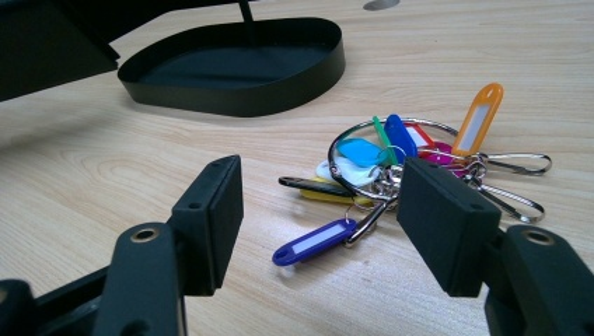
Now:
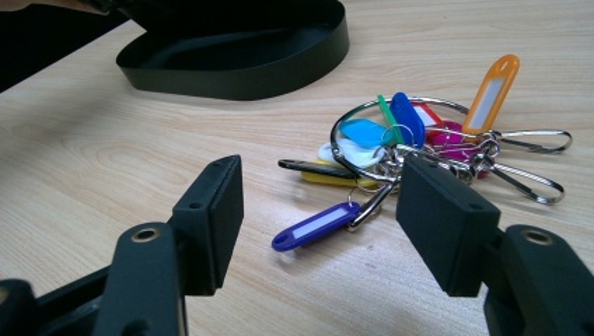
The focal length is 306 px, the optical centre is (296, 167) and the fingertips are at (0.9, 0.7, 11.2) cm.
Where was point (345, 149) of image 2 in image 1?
[342, 168]
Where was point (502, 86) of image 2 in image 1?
[488, 111]
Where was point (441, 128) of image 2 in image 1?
[432, 149]
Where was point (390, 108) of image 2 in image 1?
[384, 129]
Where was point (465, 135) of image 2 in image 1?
[454, 156]
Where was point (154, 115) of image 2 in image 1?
[155, 129]
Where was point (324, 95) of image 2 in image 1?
[321, 114]
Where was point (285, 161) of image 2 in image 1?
[285, 179]
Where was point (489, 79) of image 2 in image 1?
[476, 104]
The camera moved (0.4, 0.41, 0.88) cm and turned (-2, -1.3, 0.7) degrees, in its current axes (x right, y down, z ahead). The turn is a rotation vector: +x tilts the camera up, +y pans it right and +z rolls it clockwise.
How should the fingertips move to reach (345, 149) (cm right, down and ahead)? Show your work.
Match in image 1: (342, 168)
Lens distortion: small
Without the rotation = (342, 168) rotated by (2, 1.3, -0.7) degrees = (349, 157)
Disparity in y = 157 - 149 = 8 px, too small to triangulate
Depth: about 18.0 cm
Right of the camera = (x - centre x) * depth / focal length = (345 - 296) * 18.0 / 306 = 2.9 cm
Down from the camera = (y - centre y) * depth / focal length = (149 - 167) * 18.0 / 306 = -1.1 cm
Offset = (right, down, depth) - fingertips = (2.9, -1.1, 18.0) - (0.9, 0.7, 11.2) = (2.0, -1.8, 6.8) cm
Between the fingers? no
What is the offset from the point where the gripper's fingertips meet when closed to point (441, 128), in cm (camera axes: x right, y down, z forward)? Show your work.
Match in image 1: (432, 149)
Lens distortion: small
Without the rotation = (432, 149) rotated by (2, 1.3, -0.7) degrees = (440, 136)
Disparity in y = 136 - 128 = 8 px, too small to triangulate
Depth: about 17.5 cm
Right of the camera = (x - centre x) * depth / focal length = (441 - 296) * 17.5 / 306 = 8.3 cm
Down from the camera = (y - centre y) * depth / focal length = (128 - 167) * 17.5 / 306 = -2.2 cm
Offset = (right, down, depth) - fingertips = (8.3, -2.2, 17.5) - (0.9, 0.7, 11.2) = (7.4, -2.9, 6.3) cm
Between the fingers? no
